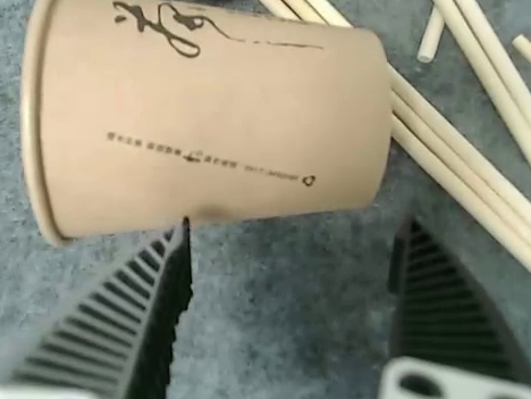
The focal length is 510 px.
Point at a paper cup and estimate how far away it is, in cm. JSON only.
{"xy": [169, 110], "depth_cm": 12.0}
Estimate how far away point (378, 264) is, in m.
0.167
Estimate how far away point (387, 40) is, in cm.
19.0
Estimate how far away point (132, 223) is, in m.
0.133
